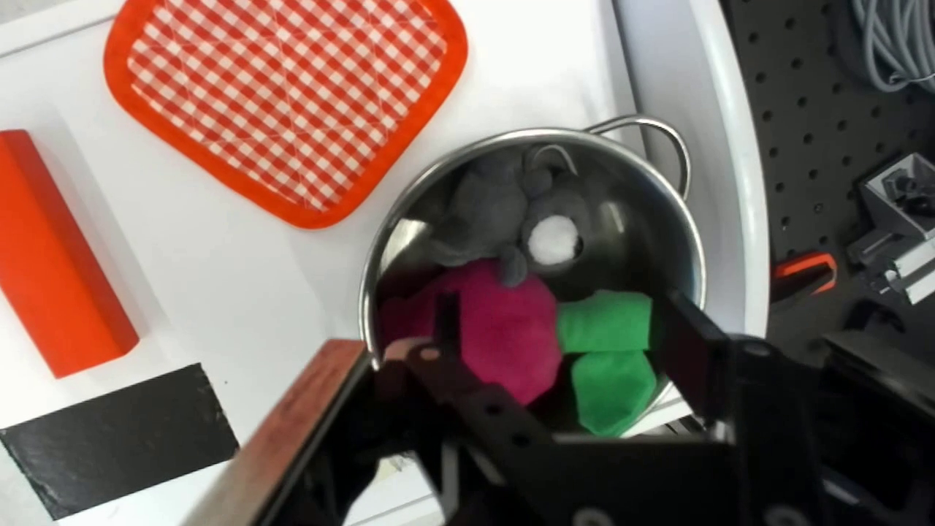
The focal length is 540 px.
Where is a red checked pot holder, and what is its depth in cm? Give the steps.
Position in the image: (292, 95)
Endpoints: (129, 114), (433, 114)
Size in pixels = 433 - 129 = 304 px
Actual size ≈ 11.5 cm
Distance = focal length · actual size / size in pixels = 540 · 11.5 / 304 = 20.4 cm
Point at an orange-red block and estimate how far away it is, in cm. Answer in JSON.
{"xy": [58, 255], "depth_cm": 20.2}
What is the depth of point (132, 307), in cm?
22.5
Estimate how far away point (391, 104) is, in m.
0.217
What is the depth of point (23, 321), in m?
0.206
